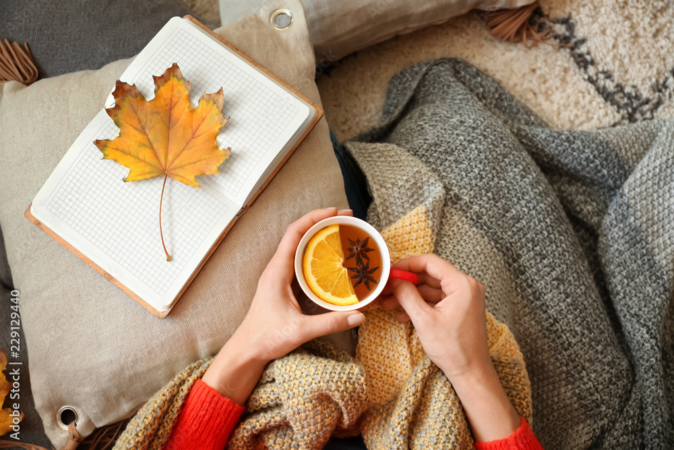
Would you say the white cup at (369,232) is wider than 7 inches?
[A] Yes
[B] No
B

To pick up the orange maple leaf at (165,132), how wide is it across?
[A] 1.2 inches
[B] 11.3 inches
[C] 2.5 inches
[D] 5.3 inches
D

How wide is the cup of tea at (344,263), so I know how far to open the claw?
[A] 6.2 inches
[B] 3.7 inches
B

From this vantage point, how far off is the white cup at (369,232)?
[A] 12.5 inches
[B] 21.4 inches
B

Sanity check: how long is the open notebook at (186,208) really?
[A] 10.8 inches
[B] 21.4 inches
A

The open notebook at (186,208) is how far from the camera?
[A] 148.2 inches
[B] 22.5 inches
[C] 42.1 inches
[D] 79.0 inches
B

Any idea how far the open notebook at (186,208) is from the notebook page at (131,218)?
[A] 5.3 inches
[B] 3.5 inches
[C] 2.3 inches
C

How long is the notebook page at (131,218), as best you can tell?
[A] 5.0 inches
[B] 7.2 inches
B

